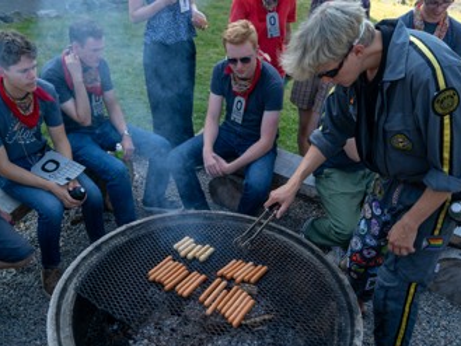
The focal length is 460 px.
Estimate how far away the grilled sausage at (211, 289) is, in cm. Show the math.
Edge pixels: (220, 278), (198, 301)
Physical span ≈ 21.9 cm
Span in the image = sqrt((220 - 198)^2 + (301 - 278)^2) = 32 px
Depth = focal length * physical span / span in the image = 460 * 21.9 / 32 = 314.8 cm
